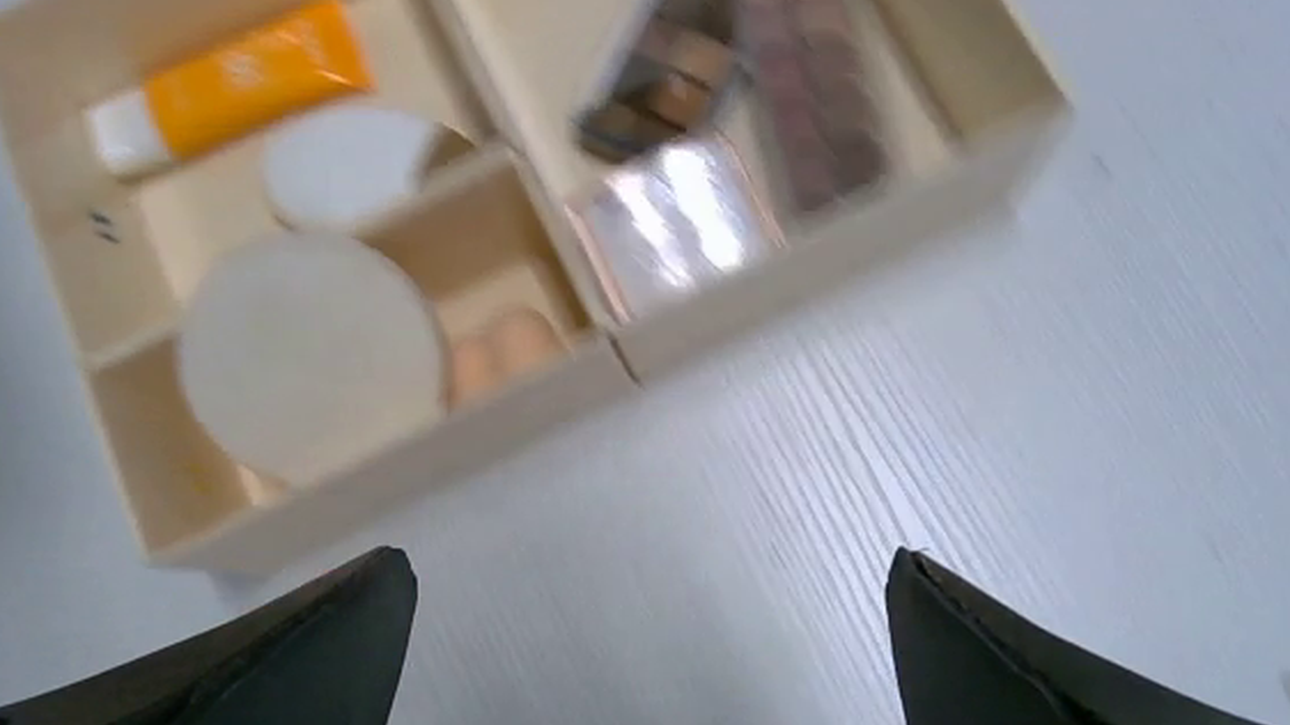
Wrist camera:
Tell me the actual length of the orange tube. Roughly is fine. 5 in
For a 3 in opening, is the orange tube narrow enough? Yes
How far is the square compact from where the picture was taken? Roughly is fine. 13 in
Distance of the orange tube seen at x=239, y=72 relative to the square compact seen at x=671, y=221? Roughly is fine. 8 in
